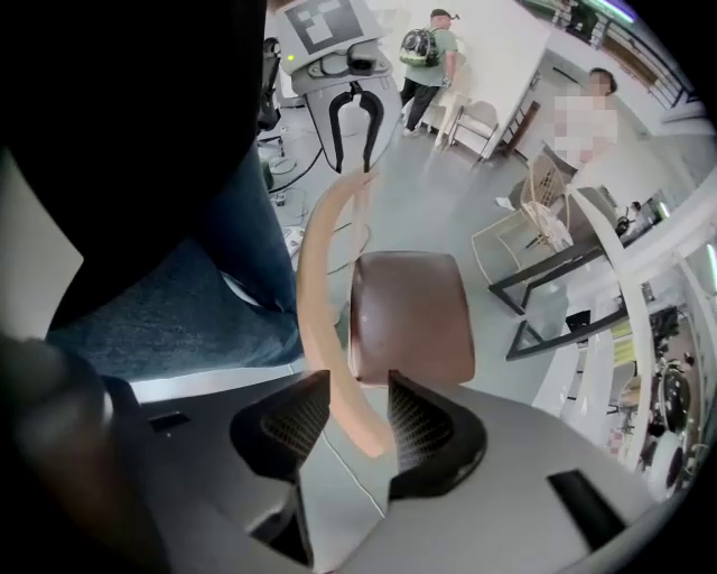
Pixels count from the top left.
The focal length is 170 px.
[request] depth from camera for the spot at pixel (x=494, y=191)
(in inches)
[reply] It's about 54.5 inches away.
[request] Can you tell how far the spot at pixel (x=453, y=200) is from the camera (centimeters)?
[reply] It's about 122.7 centimeters away.
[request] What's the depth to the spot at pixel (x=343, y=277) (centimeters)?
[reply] 90.8 centimeters or so.
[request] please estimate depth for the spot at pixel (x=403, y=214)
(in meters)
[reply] The spot at pixel (x=403, y=214) sits about 1.104 meters away.
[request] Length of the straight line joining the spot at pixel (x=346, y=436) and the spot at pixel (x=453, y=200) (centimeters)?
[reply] About 173.7 centimeters, straight-line.
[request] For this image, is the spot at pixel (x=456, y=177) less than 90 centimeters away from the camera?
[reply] no
